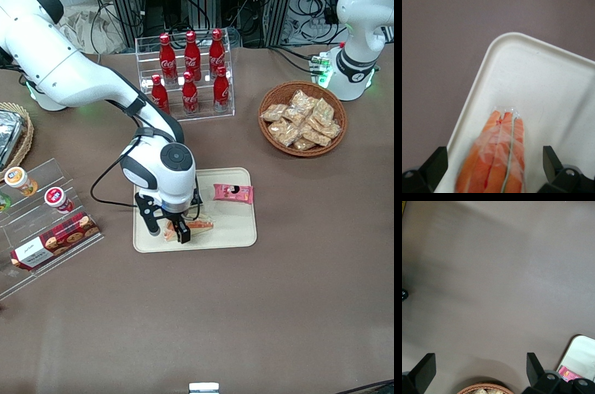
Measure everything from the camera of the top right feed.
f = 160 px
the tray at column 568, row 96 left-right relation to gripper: right
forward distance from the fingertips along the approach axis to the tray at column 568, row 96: 2 inches
